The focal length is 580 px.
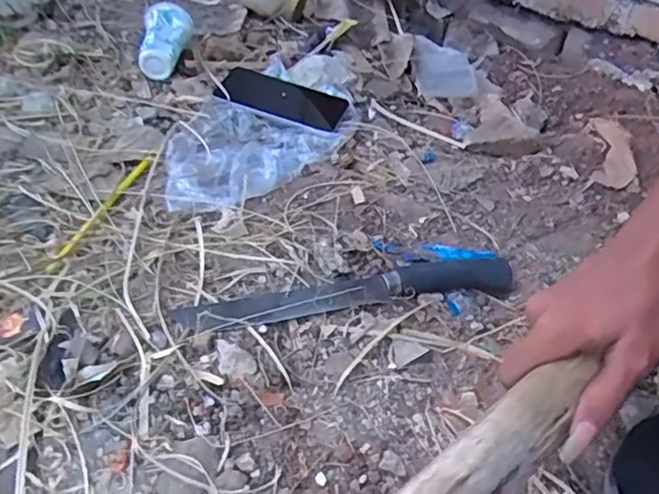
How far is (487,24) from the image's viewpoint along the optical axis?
1101 mm

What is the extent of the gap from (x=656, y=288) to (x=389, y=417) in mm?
198

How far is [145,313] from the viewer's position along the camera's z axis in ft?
1.54

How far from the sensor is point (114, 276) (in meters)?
0.49

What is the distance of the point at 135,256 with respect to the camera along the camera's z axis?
0.51 m

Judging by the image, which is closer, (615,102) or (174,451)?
(174,451)

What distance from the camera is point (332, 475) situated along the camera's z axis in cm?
39.1

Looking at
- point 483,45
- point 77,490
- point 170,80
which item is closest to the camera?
point 77,490

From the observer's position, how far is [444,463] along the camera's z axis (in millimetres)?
307

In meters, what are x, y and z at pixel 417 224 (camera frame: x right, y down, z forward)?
(0.090, -0.023, 0.596)

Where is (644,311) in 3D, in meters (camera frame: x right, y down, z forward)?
(0.178, 0.036, 0.331)

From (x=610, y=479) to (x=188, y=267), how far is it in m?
0.36

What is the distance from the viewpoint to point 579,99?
2.707 ft

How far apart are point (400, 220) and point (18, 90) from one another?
47.8 centimetres

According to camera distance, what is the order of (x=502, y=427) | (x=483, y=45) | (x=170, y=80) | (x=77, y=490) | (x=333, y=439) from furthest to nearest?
(x=483, y=45) > (x=170, y=80) > (x=333, y=439) > (x=77, y=490) > (x=502, y=427)

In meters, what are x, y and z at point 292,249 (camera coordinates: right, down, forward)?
(-0.034, 0.002, 0.536)

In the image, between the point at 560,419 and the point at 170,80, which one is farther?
the point at 170,80

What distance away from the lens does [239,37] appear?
2.765ft

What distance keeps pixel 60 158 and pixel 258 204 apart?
0.22 metres

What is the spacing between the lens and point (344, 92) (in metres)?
0.77

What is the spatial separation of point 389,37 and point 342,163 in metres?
0.36

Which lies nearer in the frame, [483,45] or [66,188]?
[66,188]

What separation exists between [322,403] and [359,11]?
0.74 m
